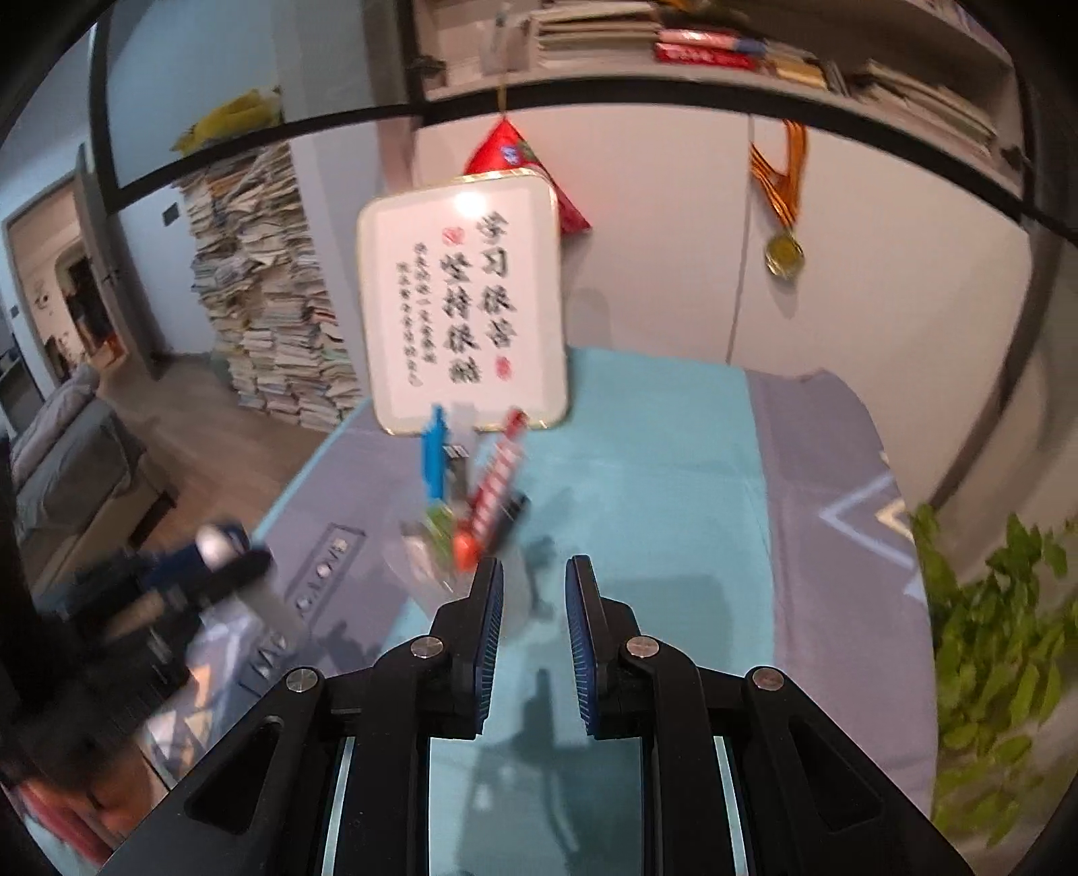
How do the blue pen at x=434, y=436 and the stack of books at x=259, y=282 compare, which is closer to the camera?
blue pen

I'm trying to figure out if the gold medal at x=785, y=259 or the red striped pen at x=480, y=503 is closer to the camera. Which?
red striped pen

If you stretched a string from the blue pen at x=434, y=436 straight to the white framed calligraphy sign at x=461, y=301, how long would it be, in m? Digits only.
0.195

